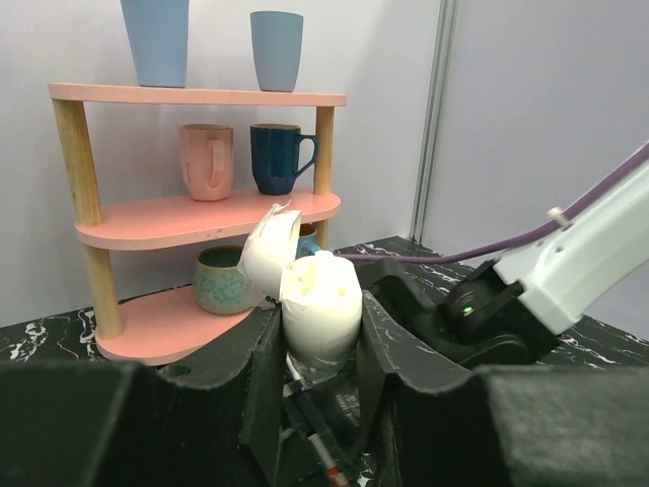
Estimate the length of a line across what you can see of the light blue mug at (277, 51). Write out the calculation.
True span ~ 6.9 cm
Edges: (254, 51), (300, 51)
Span in the image = 300 - 254 = 46 px
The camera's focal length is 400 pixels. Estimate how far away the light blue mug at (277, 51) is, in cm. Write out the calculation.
Distance from the camera = focal length * true span / span in the image = 400 * 6.9 / 46 = 60.0 cm
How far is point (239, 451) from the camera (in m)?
0.06
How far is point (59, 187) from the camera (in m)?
0.60
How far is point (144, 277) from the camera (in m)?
0.70
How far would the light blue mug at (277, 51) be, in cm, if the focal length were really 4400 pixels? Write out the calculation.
Distance from the camera = focal length * true span / span in the image = 4400 * 6.9 / 46 = 660.0 cm
